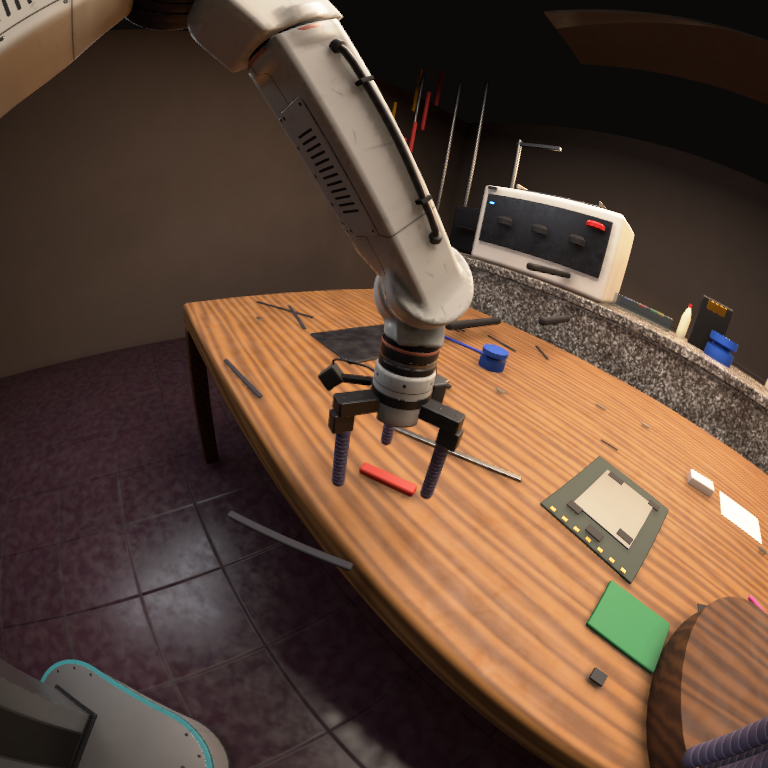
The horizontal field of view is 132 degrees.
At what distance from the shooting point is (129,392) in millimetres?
1743

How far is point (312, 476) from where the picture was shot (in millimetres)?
495

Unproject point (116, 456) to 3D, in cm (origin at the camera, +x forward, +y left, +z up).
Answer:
(127.7, 135.1, -36.6)

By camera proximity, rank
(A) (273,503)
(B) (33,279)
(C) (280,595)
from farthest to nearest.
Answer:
(B) (33,279)
(A) (273,503)
(C) (280,595)

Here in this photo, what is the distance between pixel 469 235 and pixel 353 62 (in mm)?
2187

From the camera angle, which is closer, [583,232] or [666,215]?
[583,232]

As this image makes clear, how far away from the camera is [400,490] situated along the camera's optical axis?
490mm

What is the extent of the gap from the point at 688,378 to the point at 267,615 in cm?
196.4

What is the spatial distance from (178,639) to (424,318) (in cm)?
118.0

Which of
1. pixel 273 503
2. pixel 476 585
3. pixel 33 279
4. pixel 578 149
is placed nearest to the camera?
pixel 476 585

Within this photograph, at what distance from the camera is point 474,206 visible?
11.966 feet

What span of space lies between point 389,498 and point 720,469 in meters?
1.10

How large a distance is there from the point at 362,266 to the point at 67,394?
3.06 meters

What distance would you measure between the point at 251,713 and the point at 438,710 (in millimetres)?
551

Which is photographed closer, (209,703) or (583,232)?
(209,703)

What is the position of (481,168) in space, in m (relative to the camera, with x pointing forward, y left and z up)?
(3.408, -1.206, 2.666)

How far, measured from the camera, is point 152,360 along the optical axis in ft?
7.03

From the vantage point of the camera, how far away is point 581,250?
1364 mm

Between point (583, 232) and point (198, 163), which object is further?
point (198, 163)

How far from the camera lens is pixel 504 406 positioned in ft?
2.62

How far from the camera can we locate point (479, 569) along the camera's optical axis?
0.39m

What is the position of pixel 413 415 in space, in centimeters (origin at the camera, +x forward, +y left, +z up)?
(36.2, -3.2, -3.4)

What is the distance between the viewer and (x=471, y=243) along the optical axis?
2.10m
